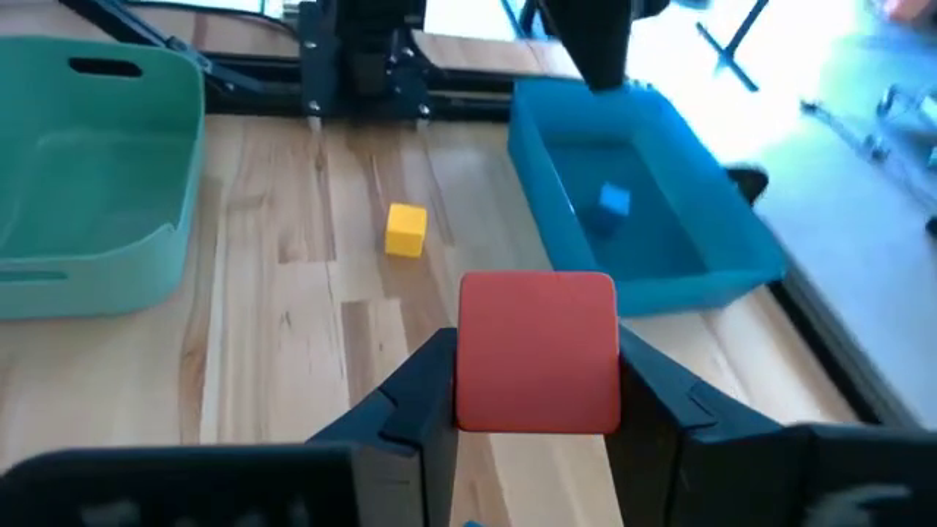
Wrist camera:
Pushing the blue bin at (691, 251) from its right side in the image, would it travel toward the edge or the middle of the photo?
=> The middle.
Would pushing the small blue cube at (606, 214) away from the yellow block at (404, 234) send it rightward in this image?
=> Yes.
When the wrist drifts right in the image from above the yellow block at (404, 234), is it going away from or toward the small blue cube at (606, 214)?
=> Toward.
Imagine wiping the image blank with a sideways stroke beginning at the right border. Does the blue bin at (691, 251) vanish ahead of the centre point?
=> Yes.
